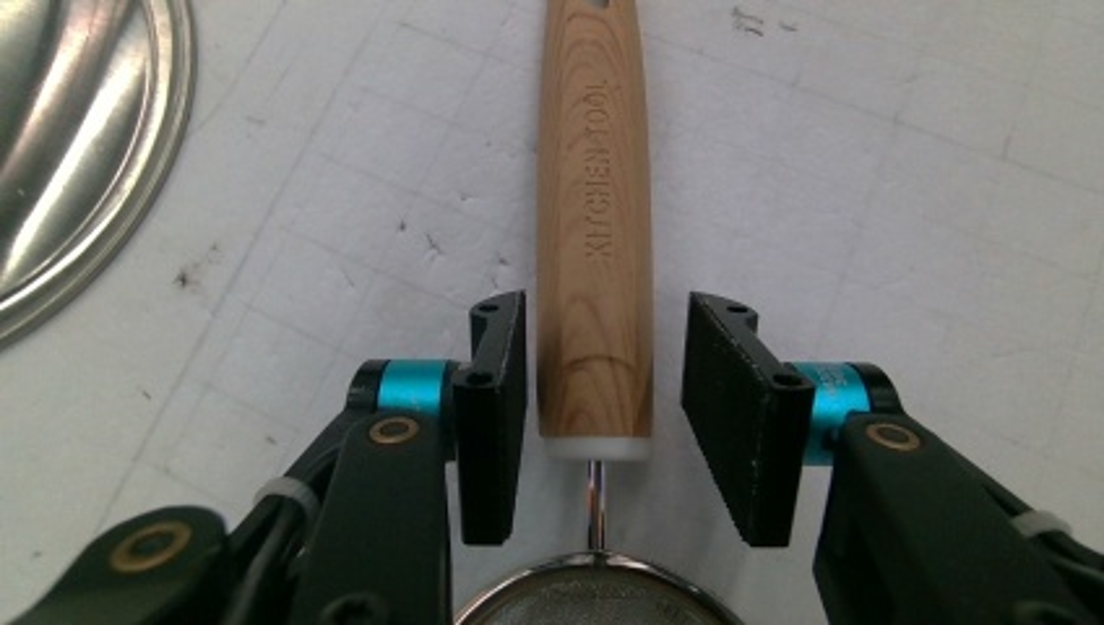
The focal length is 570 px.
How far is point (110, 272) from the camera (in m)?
0.131
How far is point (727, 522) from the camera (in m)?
0.114
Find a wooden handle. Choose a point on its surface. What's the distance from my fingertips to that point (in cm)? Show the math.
Where the fingertips would meet: at (600, 349), depth ≈ 11.4 cm
Wooden handle: at (592, 154), depth ≈ 11.7 cm
Ahead = object depth − fingertip depth = 11.7 − 11.4 = 0.3 cm
Right of the fingertips ≈ -0.1 cm
Down from the fingertips ≈ -4.0 cm
Straight-line distance = √(ahead² + right² + down²) = √(0.3² + (-0.1)² + (-4.0)²) = 4.0 cm
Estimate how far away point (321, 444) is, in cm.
7.2
